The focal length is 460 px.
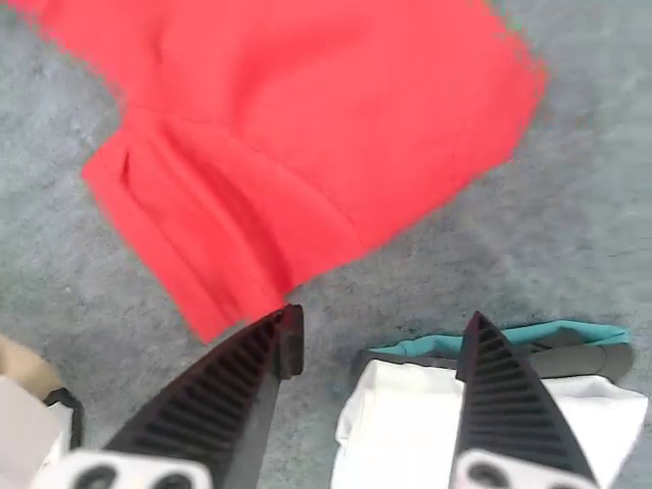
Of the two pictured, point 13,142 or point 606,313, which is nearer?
point 13,142

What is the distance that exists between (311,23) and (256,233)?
0.343ft

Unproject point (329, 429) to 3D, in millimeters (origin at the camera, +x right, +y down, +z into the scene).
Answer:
(-4, 118, 295)

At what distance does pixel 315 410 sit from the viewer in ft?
0.94

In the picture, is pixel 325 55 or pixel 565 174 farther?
pixel 565 174

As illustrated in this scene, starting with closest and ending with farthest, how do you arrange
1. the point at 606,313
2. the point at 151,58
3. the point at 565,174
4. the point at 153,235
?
the point at 151,58, the point at 153,235, the point at 565,174, the point at 606,313

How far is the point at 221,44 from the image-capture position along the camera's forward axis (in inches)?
8.44

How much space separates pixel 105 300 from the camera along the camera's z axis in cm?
24.2

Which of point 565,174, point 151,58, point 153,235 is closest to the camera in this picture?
point 151,58

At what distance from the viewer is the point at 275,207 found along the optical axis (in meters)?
0.24

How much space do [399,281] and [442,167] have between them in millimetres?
70

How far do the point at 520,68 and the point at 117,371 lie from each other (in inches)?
10.58

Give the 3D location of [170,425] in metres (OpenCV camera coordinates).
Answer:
(-0.030, 0.033, 0.085)

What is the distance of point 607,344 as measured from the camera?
27.3cm

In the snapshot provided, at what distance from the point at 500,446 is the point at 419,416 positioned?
0.17m

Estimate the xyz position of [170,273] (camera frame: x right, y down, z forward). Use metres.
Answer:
(-0.087, 0.015, 0.243)

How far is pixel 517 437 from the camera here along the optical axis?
0.08 meters

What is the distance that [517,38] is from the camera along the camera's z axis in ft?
0.77

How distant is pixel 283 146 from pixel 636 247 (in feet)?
0.76

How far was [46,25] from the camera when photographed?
7.87 inches

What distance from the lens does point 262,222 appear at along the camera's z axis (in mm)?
240

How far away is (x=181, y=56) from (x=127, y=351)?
0.508ft

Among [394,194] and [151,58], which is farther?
[394,194]
